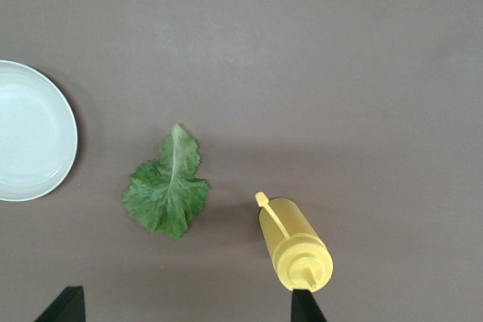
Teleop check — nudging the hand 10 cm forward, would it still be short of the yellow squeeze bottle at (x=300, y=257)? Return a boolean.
True
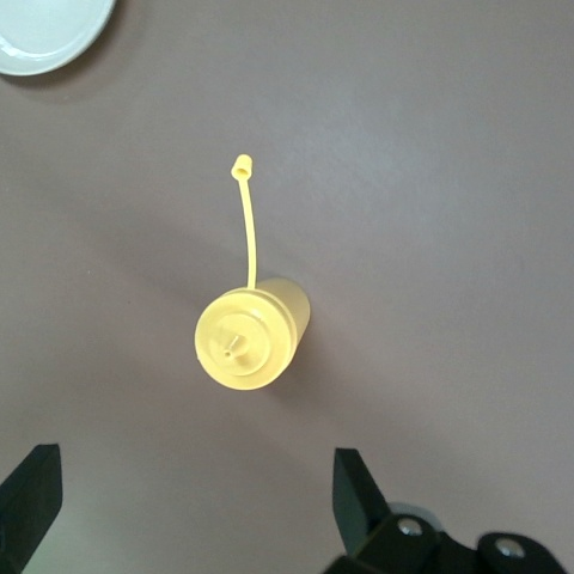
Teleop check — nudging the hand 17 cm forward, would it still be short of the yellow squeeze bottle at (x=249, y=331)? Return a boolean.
False
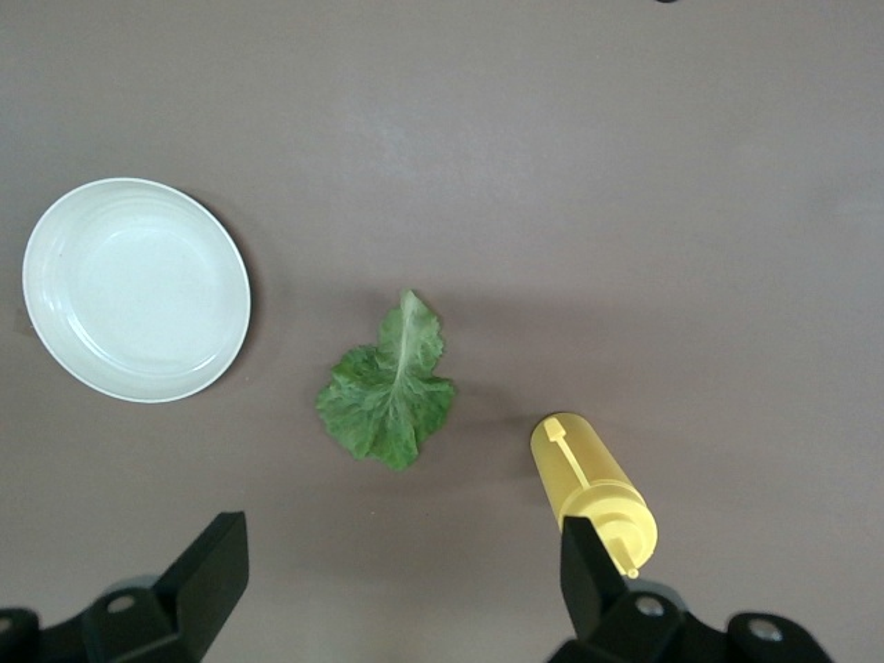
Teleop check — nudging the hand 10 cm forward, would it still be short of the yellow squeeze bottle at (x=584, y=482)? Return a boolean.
True
